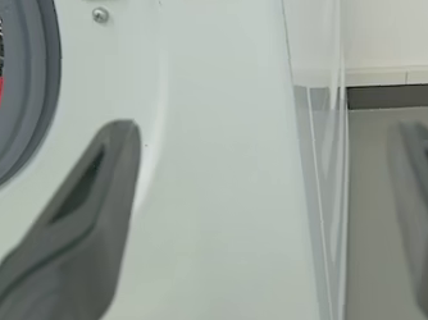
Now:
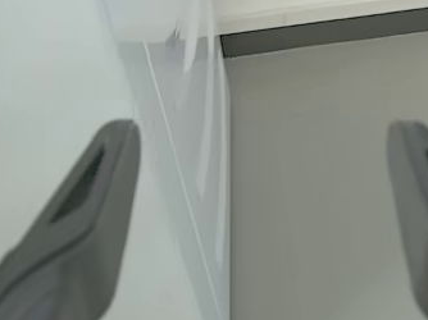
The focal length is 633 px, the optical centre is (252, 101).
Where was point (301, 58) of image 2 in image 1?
[425, 117]
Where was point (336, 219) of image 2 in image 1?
out of view
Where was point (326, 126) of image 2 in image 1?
out of view
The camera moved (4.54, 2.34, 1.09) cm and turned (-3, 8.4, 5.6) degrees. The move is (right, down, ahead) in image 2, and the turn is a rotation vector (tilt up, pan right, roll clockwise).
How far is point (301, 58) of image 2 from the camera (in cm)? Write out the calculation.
Match in image 1: (425, 117)
Lens distortion: small
Corrected for the turn = (425, 117) rotated by (3, -8.4, -5.6) degrees = (328, 72)
Parallax in x = 328 - 301 = 27 px
Pixels from centre = 328 - 252 = 76 px
Depth = (focal length * move right - pixels from centre * move ahead) / parallax = (633 * 4.54 - 76 * 1.09) / 27 = (2873.82 - 82.84) / 27 = 2790.98 / 27 = 103.4 cm
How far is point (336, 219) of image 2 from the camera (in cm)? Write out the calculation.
Match in image 1: out of view, so can't triangulate
Depth by eye ≈ 73.8 cm
